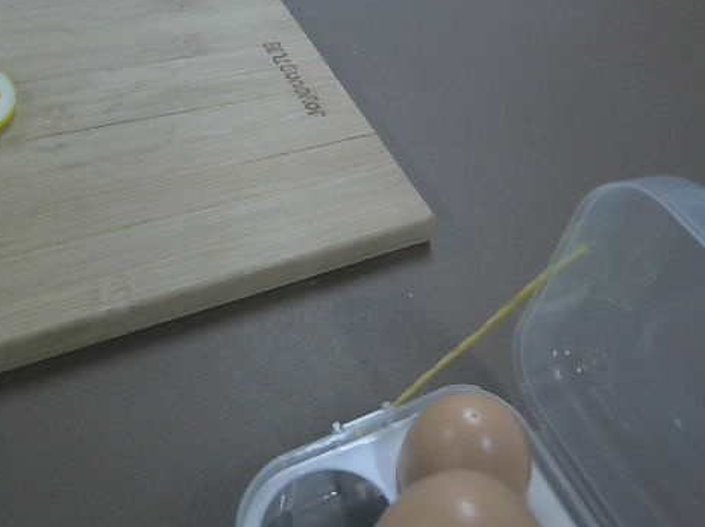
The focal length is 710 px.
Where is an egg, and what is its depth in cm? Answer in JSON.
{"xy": [467, 429], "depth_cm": 21.0}
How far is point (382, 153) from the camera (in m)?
0.353
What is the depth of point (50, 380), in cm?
26.3
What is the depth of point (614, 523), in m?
0.256
